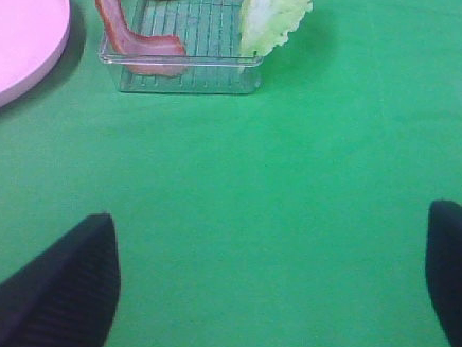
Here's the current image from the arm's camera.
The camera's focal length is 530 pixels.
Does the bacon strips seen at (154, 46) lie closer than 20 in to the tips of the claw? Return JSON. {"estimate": true}
